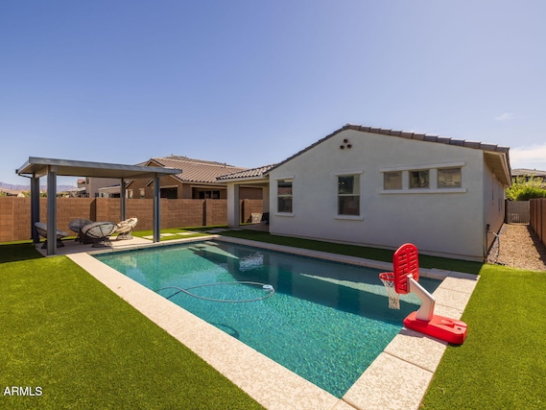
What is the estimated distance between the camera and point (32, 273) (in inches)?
289

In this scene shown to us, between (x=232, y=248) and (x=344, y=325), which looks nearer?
(x=344, y=325)

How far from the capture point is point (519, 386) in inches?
107

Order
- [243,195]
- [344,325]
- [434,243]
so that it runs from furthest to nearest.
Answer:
1. [243,195]
2. [434,243]
3. [344,325]

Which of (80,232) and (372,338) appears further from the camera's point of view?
(80,232)

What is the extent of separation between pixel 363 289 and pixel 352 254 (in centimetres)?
289

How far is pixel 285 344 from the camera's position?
4507mm

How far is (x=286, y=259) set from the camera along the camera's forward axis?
10.4 m

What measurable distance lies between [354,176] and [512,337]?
28.8ft

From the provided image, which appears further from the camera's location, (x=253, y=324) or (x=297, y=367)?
(x=253, y=324)

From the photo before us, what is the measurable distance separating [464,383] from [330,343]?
2021mm

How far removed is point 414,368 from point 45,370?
169 inches

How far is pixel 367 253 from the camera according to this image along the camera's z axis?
9.95 m

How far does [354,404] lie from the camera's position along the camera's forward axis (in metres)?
2.56

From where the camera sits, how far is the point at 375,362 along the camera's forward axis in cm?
328

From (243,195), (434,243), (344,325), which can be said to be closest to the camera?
(344,325)

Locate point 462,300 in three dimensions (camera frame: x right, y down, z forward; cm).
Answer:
(386, 193, 522)

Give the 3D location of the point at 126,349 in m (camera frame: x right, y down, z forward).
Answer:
(-1.92, 1.89, 3.51)

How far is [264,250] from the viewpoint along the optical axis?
39.5 feet

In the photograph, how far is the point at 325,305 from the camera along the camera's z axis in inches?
241

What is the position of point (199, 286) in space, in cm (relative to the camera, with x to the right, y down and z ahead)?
(-207, 230, 747)

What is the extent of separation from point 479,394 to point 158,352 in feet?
12.0

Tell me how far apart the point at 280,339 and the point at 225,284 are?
11.0 feet
